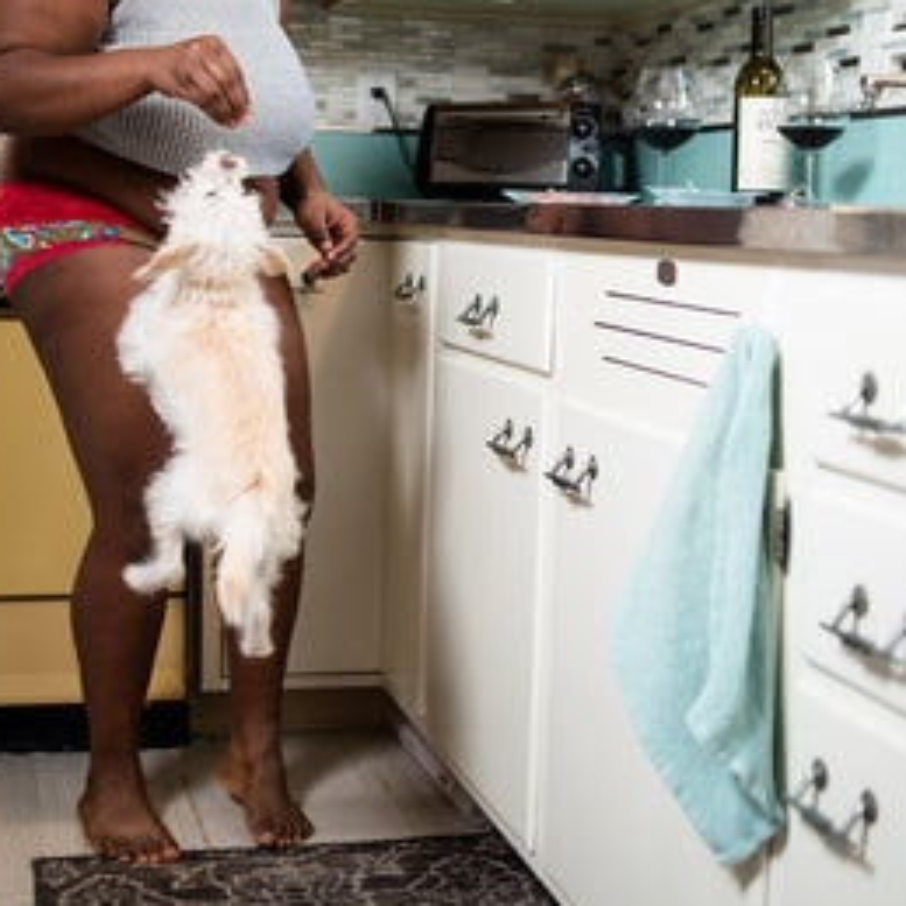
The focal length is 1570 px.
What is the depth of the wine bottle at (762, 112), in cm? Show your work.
Endpoints: (760, 5), (759, 197)
Real span ~ 30.1 cm
Apparent span = sqrt((760 - 759)**2 + (197 - 5)**2) = 192 px
Depth = focal length * real span / apparent span = 1570 * 30.1 / 192 = 246.1 cm
